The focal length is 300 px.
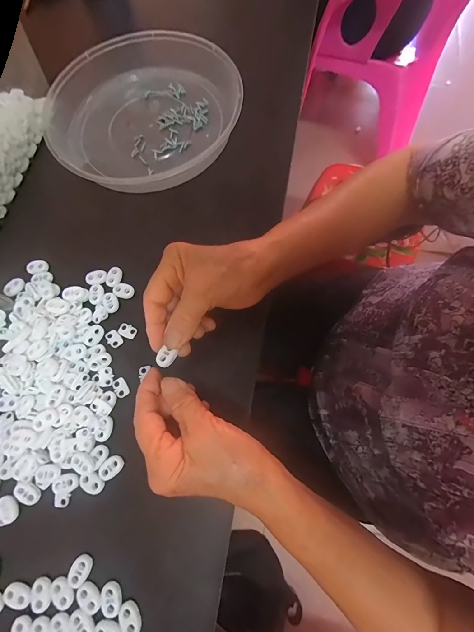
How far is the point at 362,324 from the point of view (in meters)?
0.362

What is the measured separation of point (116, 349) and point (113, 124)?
30.2 centimetres

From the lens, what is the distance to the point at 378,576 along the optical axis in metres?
0.228

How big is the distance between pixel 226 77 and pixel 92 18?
345mm

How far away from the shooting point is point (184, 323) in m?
0.244

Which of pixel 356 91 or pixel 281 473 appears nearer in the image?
pixel 281 473

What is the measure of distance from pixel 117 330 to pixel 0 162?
238 mm

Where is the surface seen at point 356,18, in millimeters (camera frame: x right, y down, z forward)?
(299, -743, 757)

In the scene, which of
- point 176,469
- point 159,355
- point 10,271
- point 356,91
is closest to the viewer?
point 176,469

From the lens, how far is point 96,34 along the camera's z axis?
1.751 feet

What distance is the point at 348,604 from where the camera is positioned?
8.92 inches

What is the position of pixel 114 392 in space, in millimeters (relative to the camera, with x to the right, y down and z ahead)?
(-117, 74, 290)

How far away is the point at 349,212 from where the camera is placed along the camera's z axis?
273 millimetres

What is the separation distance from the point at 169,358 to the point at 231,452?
0.300 ft

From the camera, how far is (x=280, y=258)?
9.67 inches

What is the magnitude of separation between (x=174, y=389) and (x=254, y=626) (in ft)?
3.220

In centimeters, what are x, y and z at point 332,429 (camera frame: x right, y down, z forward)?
(11.8, 14.0, 37.3)

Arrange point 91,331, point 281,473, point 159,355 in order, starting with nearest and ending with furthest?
1. point 281,473
2. point 159,355
3. point 91,331

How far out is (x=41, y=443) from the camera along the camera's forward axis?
0.270 metres

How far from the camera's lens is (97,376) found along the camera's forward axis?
29.6 centimetres

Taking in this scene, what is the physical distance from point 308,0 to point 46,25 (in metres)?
0.437

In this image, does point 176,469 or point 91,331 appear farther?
point 91,331

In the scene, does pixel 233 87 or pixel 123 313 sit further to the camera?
pixel 233 87
